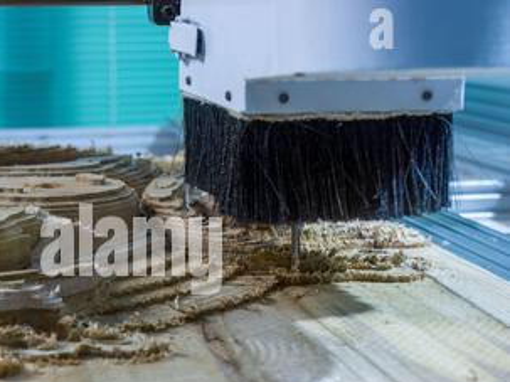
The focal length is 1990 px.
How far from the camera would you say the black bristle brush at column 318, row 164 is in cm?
98
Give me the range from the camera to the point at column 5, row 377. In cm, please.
88
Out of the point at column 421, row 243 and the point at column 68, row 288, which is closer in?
point at column 68, row 288
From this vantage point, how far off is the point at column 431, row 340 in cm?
94
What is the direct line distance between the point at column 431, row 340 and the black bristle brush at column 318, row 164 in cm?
11
